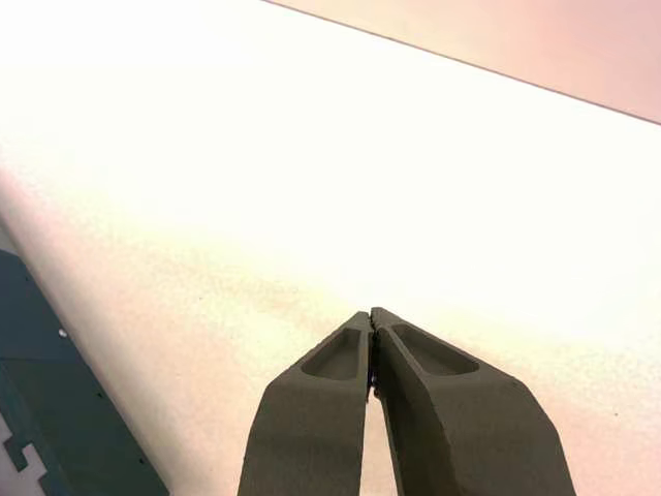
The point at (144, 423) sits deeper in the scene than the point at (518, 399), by 21.1 cm.
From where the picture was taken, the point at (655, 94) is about 32.4 cm away.
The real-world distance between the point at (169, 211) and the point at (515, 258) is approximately 25.6 cm.
